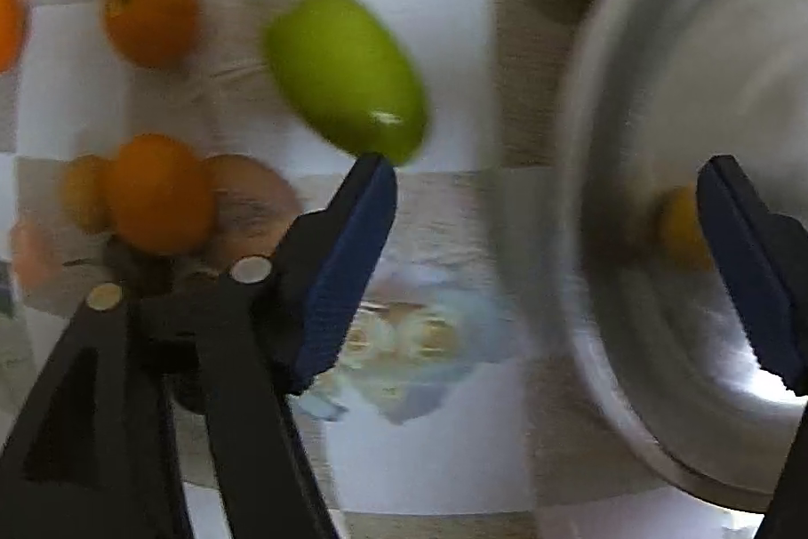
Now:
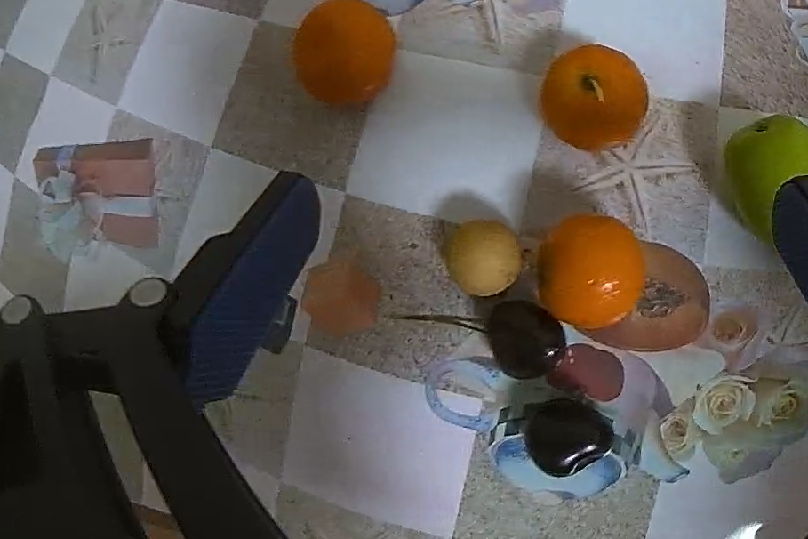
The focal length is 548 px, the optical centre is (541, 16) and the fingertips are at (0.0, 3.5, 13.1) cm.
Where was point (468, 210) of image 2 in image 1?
[91, 149]
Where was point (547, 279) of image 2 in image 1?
[109, 207]
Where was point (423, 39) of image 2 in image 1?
out of view
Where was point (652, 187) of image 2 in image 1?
[229, 93]
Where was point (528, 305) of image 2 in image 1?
[121, 237]
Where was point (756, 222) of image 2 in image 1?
[307, 116]
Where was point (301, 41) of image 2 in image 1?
out of view
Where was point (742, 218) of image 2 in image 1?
[302, 113]
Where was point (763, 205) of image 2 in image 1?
[300, 94]
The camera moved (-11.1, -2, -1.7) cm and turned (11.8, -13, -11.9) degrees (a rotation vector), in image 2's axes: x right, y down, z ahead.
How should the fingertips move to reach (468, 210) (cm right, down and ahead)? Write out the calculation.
Same point in image 1: (91, 149)
Lens distortion: too large to triangulate
Depth by eye ≈ 18.4 cm
Right of the camera ≈ -2.6 cm
Down from the camera ≈ 6.9 cm
Offset = (right, down, depth) − fingertips = (-2.6, 6.9, 18.4) − (0.0, 3.5, 13.1) = (-2.6, 3.4, 5.3) cm
Would the fingertips close on that exact spot? no
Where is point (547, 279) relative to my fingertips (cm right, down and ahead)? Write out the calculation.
Same point in image 1: (109, 207)
Lens distortion: too large to triangulate
Depth by eye ≈ 14.8 cm
Right of the camera ≈ 0.2 cm
Down from the camera ≈ 7.8 cm
Offset = (right, down, depth) − fingertips = (0.2, 7.8, 14.8) − (0.0, 3.5, 13.1) = (0.2, 4.3, 1.7) cm
Would the fingertips close on that exact spot? no
